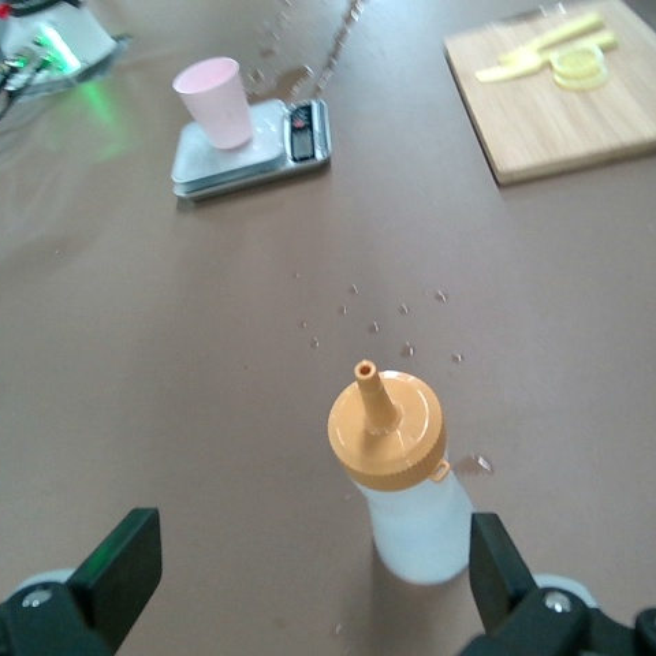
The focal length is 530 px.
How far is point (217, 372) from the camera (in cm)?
48.9
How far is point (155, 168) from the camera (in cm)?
74.7
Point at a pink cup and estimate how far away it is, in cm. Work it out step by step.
Position in the image: (209, 88)
Edge pixels: (197, 63), (248, 139)
Size in pixels = sqrt((248 - 197)**2 + (139 - 63)**2) = 92 px
True size ~ 10.3 cm
Depth = focal length * true size / size in pixels = 530 * 10.3 / 92 = 59.3 cm
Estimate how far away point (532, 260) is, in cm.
48.6
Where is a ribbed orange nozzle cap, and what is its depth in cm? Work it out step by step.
Position in the image: (386, 431)
Edge pixels: (384, 372), (389, 490)
Size in pixels = sqrt((389 - 384)**2 + (490 - 372)**2) = 118 px
True size ~ 5.3 cm
Depth = focal length * true size / size in pixels = 530 * 5.3 / 118 = 23.8 cm
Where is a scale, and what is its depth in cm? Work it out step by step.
Position in the image: (289, 144)
Edge pixels: (172, 166), (328, 125)
Size in pixels = sqrt((328 - 172)**2 + (166 - 125)**2) = 161 px
True size ~ 20.4 cm
Depth = focal length * true size / size in pixels = 530 * 20.4 / 161 = 67.2 cm
